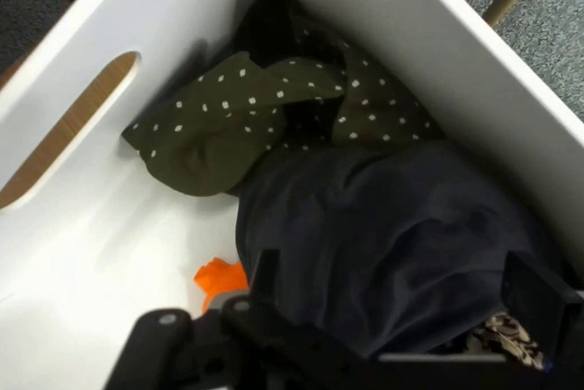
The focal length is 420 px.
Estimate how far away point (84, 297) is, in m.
0.31
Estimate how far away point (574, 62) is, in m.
0.98
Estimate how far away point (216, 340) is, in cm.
11.0
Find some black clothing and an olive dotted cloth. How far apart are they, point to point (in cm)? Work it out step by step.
Black clothing: pixel (381, 226), depth ≈ 22.2 cm
Olive dotted cloth: pixel (268, 108), depth ≈ 23.1 cm
Offset across the image ≈ 8.9 cm
Depth offset = 23.1 - 22.2 = 0.9 cm
Total distance = √(offset across the image² + depth offset²) = √(8.9² + 0.9²) = 8.9 cm
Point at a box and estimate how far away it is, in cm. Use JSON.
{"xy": [551, 131], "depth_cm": 17.0}
